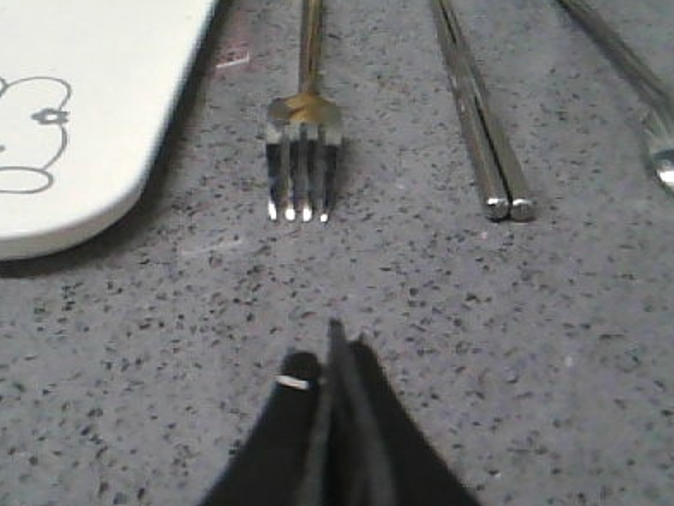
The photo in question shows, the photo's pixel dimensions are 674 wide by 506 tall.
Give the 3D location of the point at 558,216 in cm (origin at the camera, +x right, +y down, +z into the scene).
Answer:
(6.5, -1.1, 25.0)

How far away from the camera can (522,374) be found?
0.652ft

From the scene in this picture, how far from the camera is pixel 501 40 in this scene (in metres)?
0.35

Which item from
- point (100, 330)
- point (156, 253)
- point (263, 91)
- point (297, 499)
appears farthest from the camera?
point (263, 91)

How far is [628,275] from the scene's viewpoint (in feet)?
0.76

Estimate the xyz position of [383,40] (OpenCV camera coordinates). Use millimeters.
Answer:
(19, -87, 341)

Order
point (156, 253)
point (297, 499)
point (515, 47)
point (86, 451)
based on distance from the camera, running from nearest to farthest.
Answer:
point (297, 499) → point (86, 451) → point (156, 253) → point (515, 47)

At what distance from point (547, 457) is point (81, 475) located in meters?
0.09

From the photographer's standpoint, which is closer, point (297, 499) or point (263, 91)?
point (297, 499)

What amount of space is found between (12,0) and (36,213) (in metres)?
0.16

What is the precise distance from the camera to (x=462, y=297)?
21.9cm

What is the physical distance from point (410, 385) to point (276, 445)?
0.11m

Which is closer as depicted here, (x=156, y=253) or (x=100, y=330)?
(x=100, y=330)

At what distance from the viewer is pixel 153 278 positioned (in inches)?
8.50

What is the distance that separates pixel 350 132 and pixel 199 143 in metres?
0.05

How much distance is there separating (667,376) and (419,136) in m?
0.12

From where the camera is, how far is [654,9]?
0.39 m

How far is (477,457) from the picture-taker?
0.589 ft

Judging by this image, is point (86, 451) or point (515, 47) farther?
point (515, 47)

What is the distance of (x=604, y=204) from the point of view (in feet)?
0.84

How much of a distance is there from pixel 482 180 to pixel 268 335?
0.294 feet

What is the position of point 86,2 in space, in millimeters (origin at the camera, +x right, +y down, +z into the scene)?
(-105, -105, 347)

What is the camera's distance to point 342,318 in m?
0.21
